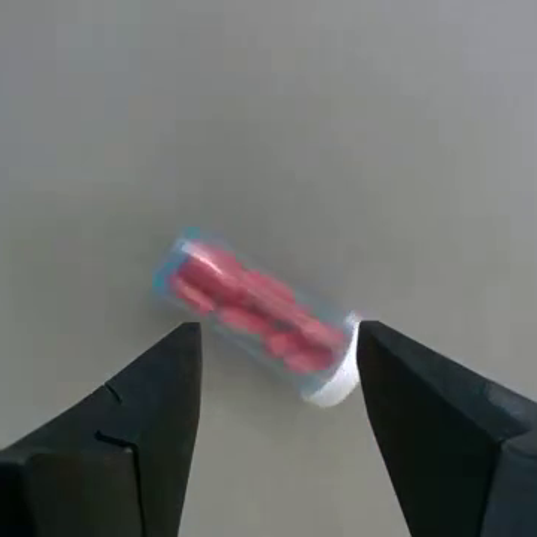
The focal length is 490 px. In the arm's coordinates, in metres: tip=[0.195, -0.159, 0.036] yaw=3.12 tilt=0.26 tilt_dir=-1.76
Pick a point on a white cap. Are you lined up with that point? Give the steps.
White cap: at (342, 382)
Spot straight below the gripper: (272, 322)
Error right in the image ≈ 0.020 m
Error up in the image ≈ -0.017 m
Image right, in the arm's axes = (cos(yaw), sin(yaw)) = (cos(3.12), sin(3.12)) = (-1.000, 0.022)
Image up, in the arm's axes = (-sin(yaw), cos(yaw)) = (-0.022, -1.000)
Move = error right × image right + error up × image up = 0.020 × (-1.000, 0.022) + (-0.017) × (-0.022, -1.000) = (-0.020, 0.017) m
New position = tip + move = (0.195, -0.159) + (-0.020, 0.017) = (0.175, -0.142) m
Distance to move = √((-0.020)² + 0.017²) = 0.026 m
Lined up (within 0.02 m)? 0.026 ≥ 0.02, so no
